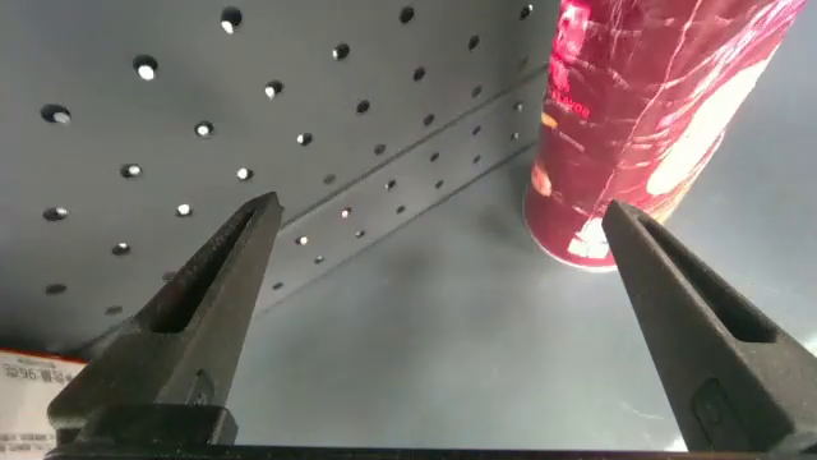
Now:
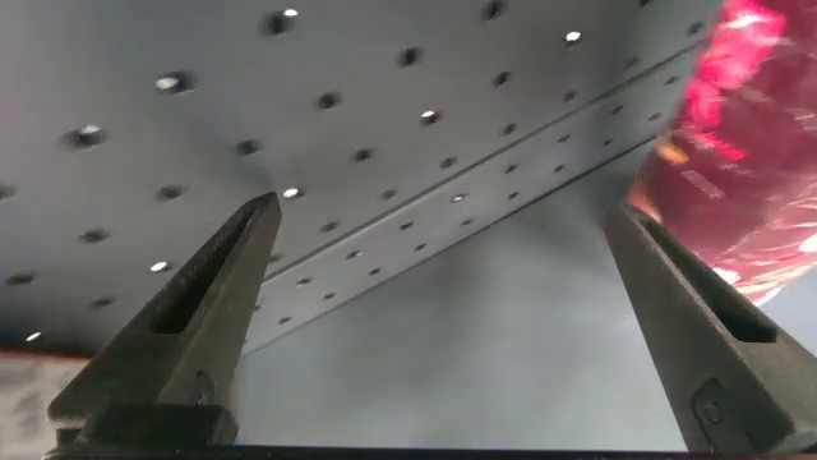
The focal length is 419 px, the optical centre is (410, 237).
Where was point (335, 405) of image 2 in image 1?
[297, 380]
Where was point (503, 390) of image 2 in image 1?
[451, 345]
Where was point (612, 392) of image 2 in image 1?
[542, 334]
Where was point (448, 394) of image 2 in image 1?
[403, 354]
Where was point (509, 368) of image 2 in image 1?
[455, 325]
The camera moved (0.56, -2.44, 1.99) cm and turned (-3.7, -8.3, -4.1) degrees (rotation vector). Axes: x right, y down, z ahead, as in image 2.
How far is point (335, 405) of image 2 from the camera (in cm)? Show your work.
In image 1: (297, 380)
Lens distortion: small
With the camera's turn undone = (297, 380) rotated by (3.7, 8.3, 4.1) degrees = (353, 341)
Shift in y = 341 - 405 = -64 px
Pixels from centre = 341 - 237 = 104 px
Depth = (focal length * move down - pixels from centre * move ahead) / shift = (419 * (-2.44) - 104 * 1.99) / (-64) = (-1022.36 - 206.96) / (-64) = -1229.32 / (-64) = 19.2 cm
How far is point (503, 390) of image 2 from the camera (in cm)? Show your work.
In image 1: (451, 345)
Lens distortion: small
With the camera's turn undone = (451, 345) rotated by (3.7, 8.3, 4.1) degrees = (505, 324)
Shift in y = 324 - 390 = -66 px
Pixels from centre = 324 - 237 = 87 px
Depth = (focal length * move down - pixels from centre * move ahead) / shift = (419 * (-2.44) - 87 * 1.99) / (-66) = (-1022.36 - 173.13) / (-66) = -1195.49 / (-66) = 18.1 cm
